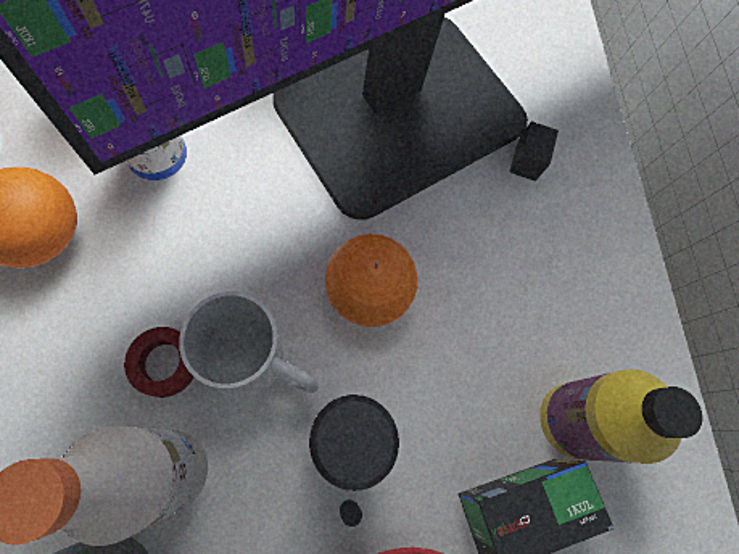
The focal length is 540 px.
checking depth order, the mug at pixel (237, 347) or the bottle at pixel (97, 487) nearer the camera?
the bottle

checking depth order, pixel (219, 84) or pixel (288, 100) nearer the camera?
pixel (219, 84)

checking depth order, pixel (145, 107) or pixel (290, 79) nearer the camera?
pixel (145, 107)

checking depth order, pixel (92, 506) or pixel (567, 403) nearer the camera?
pixel (92, 506)

